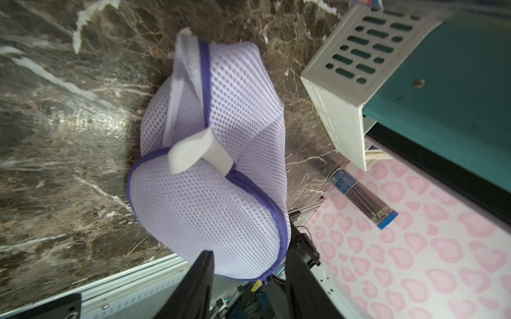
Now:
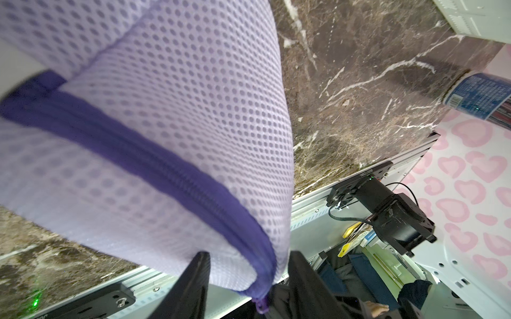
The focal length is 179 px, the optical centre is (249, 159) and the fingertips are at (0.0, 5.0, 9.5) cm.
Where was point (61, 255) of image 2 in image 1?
[70, 249]
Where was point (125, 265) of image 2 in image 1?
[101, 272]
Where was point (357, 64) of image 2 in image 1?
[297, 153]
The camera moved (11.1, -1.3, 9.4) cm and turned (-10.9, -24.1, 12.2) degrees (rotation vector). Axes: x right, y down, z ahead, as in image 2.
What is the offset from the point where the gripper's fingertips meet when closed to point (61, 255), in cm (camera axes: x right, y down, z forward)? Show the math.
In image 1: (70, 249)
Lens distortion: small
With the camera's turn undone = (70, 249) rotated by (10.9, 24.1, -12.2) degrees = (199, 213)
Disparity in x = 199 - 61 = 138 px
Pixels from centre = 199 - 249 = -50 px
Depth = (focal length × move right - pixels from centre × move ahead) / disparity = (179 × 11.1 - (-50) × 9.4) / 138 = (1986.9 - (-470)) / 138 = 2456.9 / 138 = 17.8 cm
Right of the camera ≈ -18.8 cm
Down from the camera ≈ 9.0 cm
Offset = (right, down, depth) - fingertips = (-18.8, 9.0, 17.8) - (0.0, 5.0, 9.5) = (-18.8, 4.0, 8.3) cm
If I closed now, would that point be between the fingertips? no
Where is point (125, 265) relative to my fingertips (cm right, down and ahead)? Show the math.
In image 1: (101, 272)
Lens distortion: small
With the camera's turn undone = (101, 272) rotated by (10.9, 24.1, -12.2) degrees = (222, 228)
Disparity in x = 222 - 125 = 97 px
Pixels from centre = 222 - 249 = -27 px
Depth = (focal length × move right - pixels from centre × move ahead) / disparity = (179 × 11.1 - (-27) × 9.4) / 97 = (1986.9 - (-253.8)) / 97 = 2240.7 / 97 = 23.1 cm
Right of the camera ≈ -16.1 cm
Down from the camera ≈ 12.9 cm
Offset = (right, down, depth) - fingertips = (-16.1, 12.9, 23.1) - (0.0, 5.0, 9.5) = (-16.1, 7.9, 13.6) cm
If I closed now, would that point be between the fingertips? no
